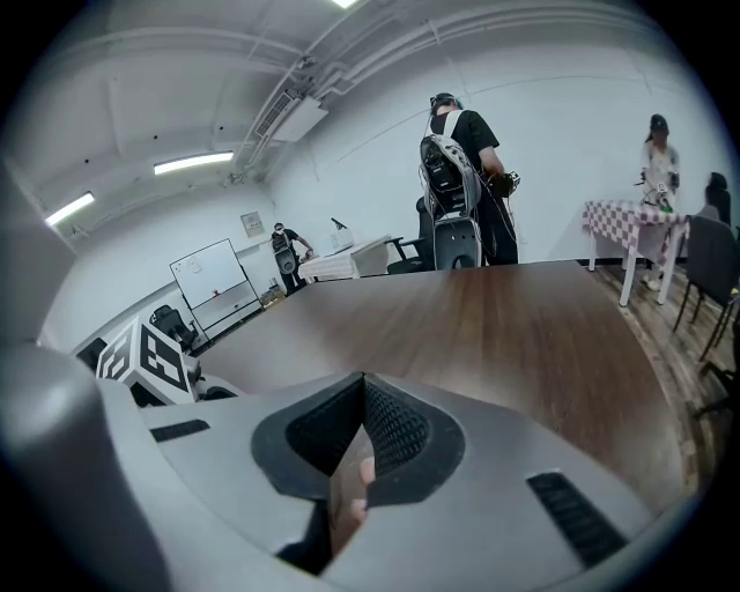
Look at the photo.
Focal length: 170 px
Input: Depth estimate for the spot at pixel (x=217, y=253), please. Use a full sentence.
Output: Measured from the camera, the spot at pixel (x=217, y=253) is 263.0 centimeters away.
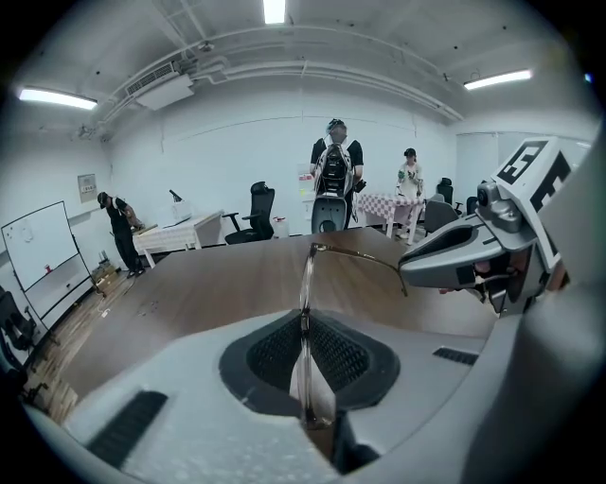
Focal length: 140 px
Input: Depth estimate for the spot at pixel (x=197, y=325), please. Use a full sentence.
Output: Measured from the camera, the spot at pixel (x=197, y=325) is 27.7 centimeters away.
